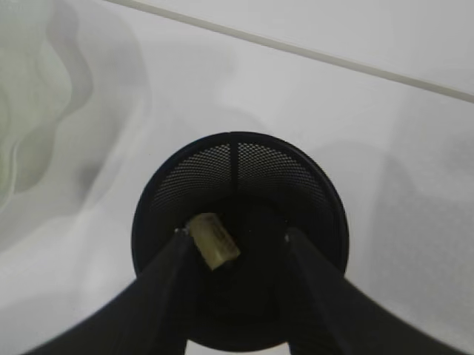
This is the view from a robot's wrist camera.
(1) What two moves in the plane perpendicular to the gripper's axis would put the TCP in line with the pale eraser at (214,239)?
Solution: left by 1.1 cm and down by 6.0 cm
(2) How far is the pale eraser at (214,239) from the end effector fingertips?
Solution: 10.2 cm
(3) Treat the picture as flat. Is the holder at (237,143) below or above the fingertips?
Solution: above
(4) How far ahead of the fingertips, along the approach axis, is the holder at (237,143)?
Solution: 4.8 cm
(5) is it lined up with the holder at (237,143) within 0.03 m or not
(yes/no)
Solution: yes
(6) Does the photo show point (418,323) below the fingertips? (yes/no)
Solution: yes
